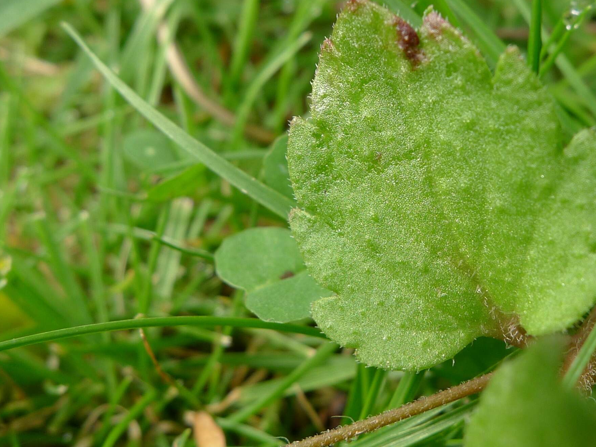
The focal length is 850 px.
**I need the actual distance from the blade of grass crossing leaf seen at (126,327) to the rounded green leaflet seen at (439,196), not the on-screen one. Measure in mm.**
26

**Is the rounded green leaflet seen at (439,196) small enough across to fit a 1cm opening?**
no

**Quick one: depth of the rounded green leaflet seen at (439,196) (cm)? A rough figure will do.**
6

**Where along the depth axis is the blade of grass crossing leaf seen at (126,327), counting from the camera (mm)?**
65

